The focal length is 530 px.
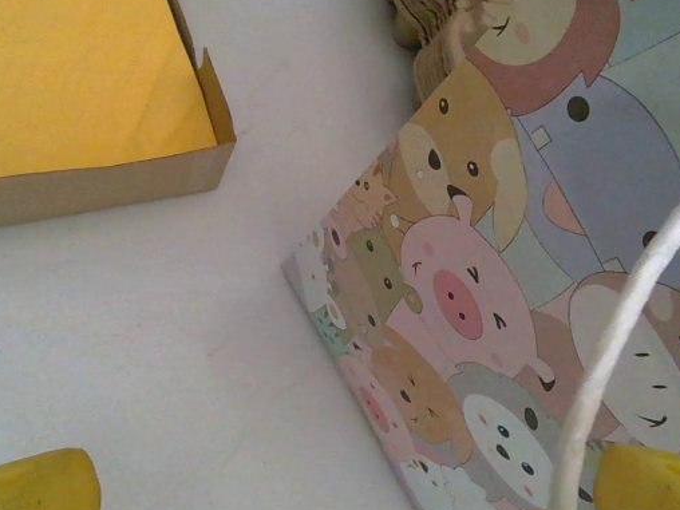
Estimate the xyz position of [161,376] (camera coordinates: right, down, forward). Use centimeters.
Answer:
(-9.8, 6.7, 28.4)

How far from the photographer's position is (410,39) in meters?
0.41

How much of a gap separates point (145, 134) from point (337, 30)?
18.5cm

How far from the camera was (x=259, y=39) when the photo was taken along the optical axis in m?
0.38

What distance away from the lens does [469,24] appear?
36.0 centimetres

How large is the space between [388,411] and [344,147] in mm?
189

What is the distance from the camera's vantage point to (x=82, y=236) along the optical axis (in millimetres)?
291

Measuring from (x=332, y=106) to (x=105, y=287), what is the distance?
0.20 meters

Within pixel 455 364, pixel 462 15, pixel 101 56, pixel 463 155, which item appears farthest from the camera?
pixel 462 15

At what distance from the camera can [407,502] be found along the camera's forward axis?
318mm

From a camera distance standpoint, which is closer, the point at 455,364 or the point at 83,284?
the point at 455,364

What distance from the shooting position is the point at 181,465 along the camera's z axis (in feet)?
0.90

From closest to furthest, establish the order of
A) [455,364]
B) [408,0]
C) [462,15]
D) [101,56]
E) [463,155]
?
[463,155]
[455,364]
[101,56]
[462,15]
[408,0]

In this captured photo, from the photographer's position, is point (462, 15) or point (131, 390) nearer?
point (131, 390)

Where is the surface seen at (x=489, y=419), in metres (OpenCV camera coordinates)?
(0.061, 0.067, 0.212)

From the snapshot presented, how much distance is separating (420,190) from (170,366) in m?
0.18

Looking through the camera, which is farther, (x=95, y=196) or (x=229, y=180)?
(x=229, y=180)

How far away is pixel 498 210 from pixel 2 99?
0.867 ft

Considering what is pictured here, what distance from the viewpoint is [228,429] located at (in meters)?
0.29

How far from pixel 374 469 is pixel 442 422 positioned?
94 millimetres

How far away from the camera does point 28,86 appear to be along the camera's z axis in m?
0.29

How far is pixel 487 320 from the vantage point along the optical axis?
0.619 ft

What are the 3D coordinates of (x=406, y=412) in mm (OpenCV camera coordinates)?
(34, 82, 270)
